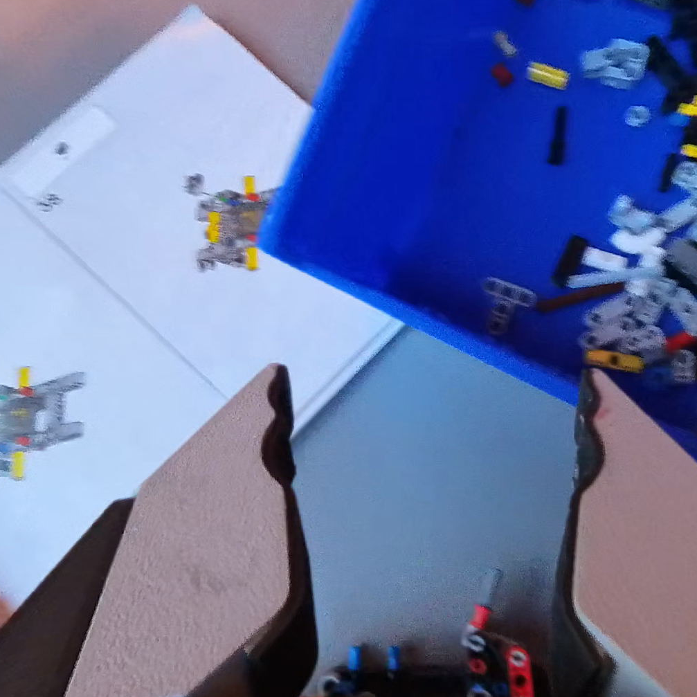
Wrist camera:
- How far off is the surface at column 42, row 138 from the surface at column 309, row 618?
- Roughly 30.6 cm in a straight line.
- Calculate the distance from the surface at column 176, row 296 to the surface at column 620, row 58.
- Approximately 22.8 cm.
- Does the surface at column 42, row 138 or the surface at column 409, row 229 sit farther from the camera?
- The surface at column 42, row 138 is further away.
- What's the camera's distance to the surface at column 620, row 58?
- Looks like 25.3 cm.
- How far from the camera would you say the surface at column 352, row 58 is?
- 17.9 cm, roughly.
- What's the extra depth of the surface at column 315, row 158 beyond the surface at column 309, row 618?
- It's 10.7 cm deeper.
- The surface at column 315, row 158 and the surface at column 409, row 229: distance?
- About 8.6 cm, straight-line.
